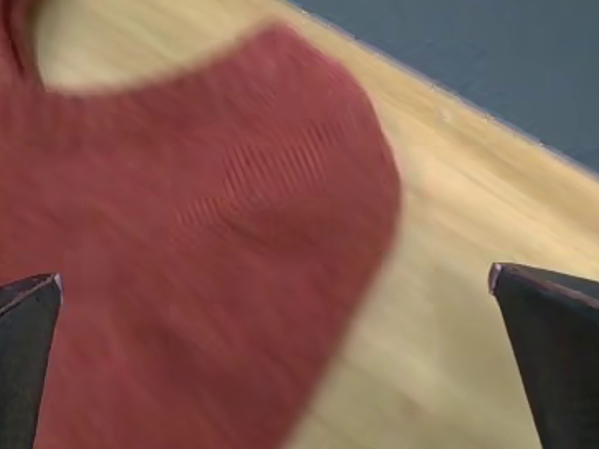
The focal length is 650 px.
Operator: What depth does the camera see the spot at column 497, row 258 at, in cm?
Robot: Approximately 15.4 centimetres.
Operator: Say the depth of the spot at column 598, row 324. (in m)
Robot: It's about 0.080 metres away.
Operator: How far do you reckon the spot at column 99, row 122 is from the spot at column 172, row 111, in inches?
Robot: It comes to 0.7 inches.
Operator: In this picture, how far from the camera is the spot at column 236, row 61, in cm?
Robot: About 15.7 centimetres.
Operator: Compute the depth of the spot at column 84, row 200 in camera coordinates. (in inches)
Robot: Somewhere near 5.6 inches.
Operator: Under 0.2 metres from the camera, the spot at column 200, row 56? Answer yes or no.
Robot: yes
